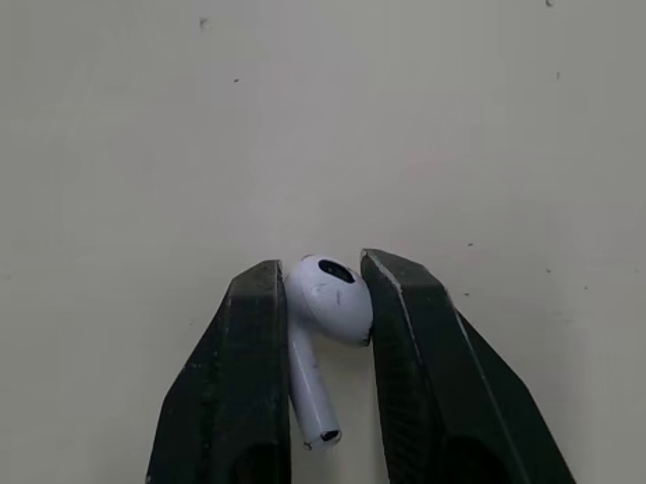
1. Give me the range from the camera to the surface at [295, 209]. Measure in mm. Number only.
111
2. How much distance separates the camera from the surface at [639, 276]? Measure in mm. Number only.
112
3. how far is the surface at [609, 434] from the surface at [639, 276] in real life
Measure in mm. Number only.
31
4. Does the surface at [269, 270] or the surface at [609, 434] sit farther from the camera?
surface at [609, 434]
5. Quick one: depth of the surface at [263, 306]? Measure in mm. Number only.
76
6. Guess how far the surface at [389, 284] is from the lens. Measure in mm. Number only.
84
